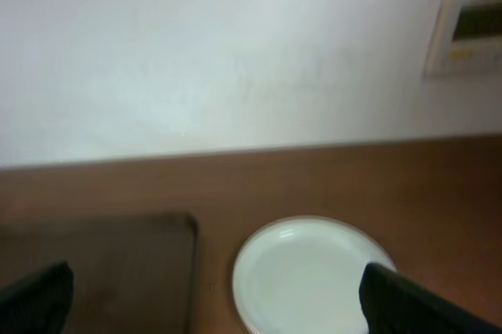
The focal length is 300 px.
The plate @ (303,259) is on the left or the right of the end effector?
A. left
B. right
B

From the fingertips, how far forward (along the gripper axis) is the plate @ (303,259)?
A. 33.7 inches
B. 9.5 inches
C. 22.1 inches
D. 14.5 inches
B

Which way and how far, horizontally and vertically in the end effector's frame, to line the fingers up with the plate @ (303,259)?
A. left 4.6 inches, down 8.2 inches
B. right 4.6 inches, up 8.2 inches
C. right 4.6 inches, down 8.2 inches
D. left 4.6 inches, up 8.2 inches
C

